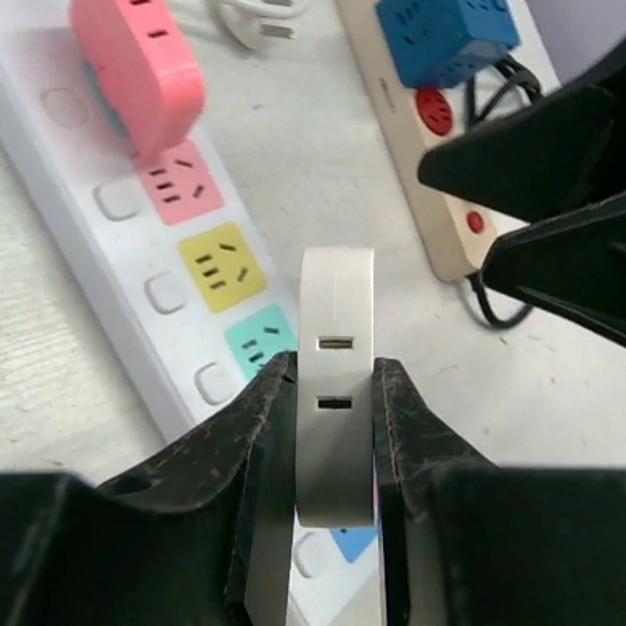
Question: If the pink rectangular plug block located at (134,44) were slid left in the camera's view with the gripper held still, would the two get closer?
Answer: No

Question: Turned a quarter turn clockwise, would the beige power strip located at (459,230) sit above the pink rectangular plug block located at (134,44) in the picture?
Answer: No

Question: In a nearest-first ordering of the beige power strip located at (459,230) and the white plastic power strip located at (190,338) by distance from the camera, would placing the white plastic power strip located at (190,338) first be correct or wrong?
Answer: Correct

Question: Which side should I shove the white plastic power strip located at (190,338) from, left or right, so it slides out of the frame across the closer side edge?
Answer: Right

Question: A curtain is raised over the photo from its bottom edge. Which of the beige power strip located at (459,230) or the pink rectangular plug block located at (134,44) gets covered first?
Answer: The beige power strip

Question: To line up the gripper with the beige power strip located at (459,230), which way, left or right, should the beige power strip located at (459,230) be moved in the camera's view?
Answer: Left

